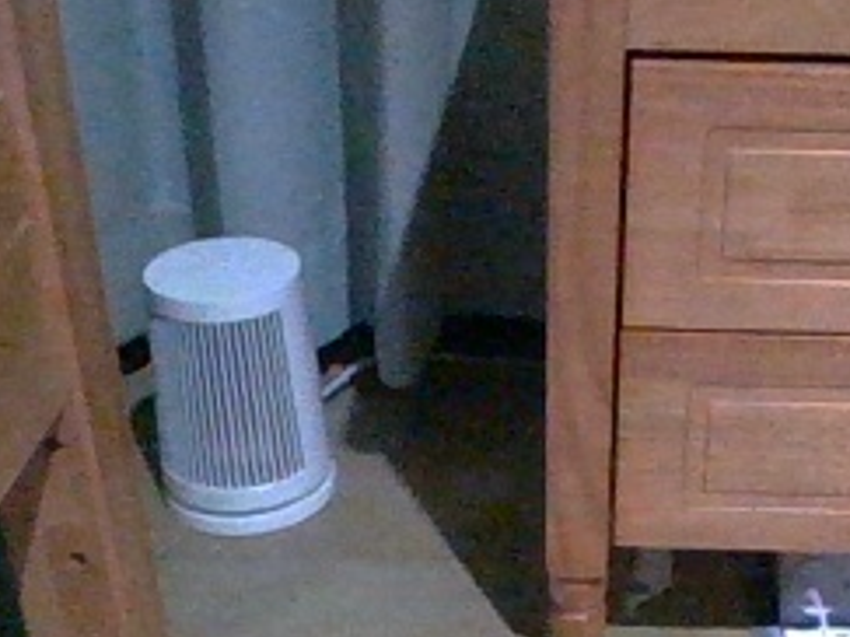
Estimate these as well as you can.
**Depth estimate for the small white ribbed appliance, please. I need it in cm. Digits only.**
94.0

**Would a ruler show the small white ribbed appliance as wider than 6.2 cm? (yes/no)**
yes

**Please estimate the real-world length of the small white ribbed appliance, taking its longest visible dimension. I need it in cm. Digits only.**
21.6

